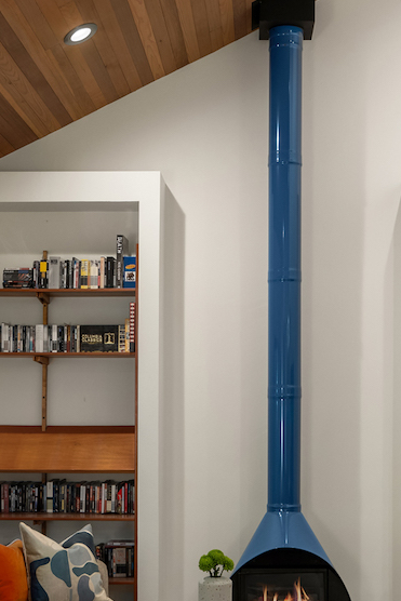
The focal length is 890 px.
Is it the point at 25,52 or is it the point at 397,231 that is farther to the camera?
the point at 397,231

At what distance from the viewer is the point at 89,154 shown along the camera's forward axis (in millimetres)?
5278

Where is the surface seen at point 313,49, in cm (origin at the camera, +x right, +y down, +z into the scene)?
(66, -142, 525)

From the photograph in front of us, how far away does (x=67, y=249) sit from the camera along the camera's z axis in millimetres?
5233

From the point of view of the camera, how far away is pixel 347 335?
5.05 metres

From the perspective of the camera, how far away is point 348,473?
4966 mm

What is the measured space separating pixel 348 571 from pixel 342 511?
0.34 meters

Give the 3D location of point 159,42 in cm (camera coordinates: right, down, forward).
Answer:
(-20, -132, 483)

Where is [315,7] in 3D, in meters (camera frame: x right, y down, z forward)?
(0.65, -1.62, 5.16)

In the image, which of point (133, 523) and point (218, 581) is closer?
point (218, 581)

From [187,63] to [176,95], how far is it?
19 centimetres

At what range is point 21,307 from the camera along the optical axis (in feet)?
17.1

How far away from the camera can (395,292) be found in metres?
5.04

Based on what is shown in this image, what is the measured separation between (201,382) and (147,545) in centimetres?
99

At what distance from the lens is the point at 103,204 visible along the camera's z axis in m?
4.96

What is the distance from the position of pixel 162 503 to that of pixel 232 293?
126 centimetres

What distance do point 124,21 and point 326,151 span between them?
1.40m

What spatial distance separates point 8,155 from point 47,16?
4.58 feet

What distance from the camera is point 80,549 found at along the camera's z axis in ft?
13.5

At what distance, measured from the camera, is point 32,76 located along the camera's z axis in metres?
4.47

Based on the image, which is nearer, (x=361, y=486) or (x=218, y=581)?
(x=218, y=581)
